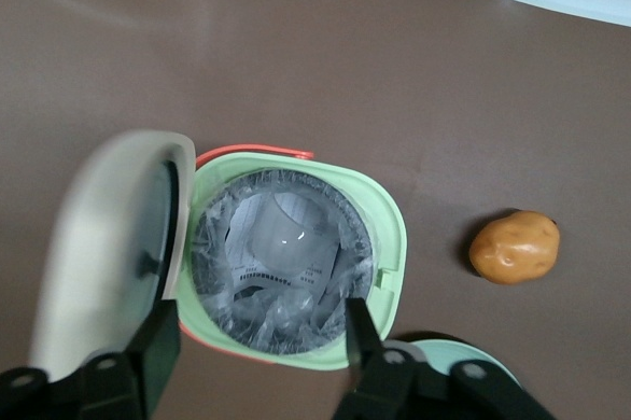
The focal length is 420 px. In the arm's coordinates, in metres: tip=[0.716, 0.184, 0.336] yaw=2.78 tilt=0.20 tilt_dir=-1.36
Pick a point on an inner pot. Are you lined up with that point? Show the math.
Inner pot: at (281, 265)
Where the gripper would land: (302, 243)
Offset right in the picture ≈ -0.016 m
Offset up in the picture ≈ -0.017 m
Picture right, in the arm's axes = (cos(yaw), sin(yaw)) = (cos(2.78), sin(2.78)) = (-0.935, 0.354)
Picture up, in the arm's axes = (-sin(yaw), cos(yaw)) = (-0.354, -0.935)
Move = offset right * picture right + offset up * picture up = -0.016 * (-0.935, 0.354) + (-0.017) * (-0.354, -0.935) = (0.021, 0.010) m
Target = tip + move = (0.716, 0.184) + (0.021, 0.010) = (0.737, 0.194) m
Length of the move = sqrt(0.021^2 + 0.010^2) = 0.023 m
Lined up (within 0.02 m)? 0.023 >= 0.02, so no
